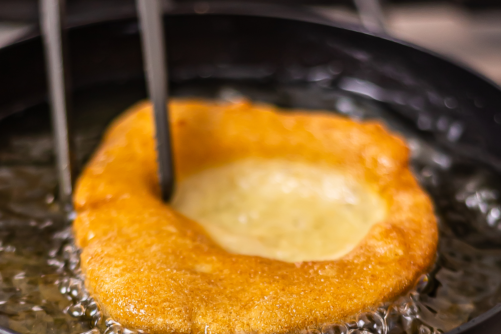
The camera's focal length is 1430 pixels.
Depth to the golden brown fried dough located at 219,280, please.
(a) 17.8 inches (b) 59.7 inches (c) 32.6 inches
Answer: a
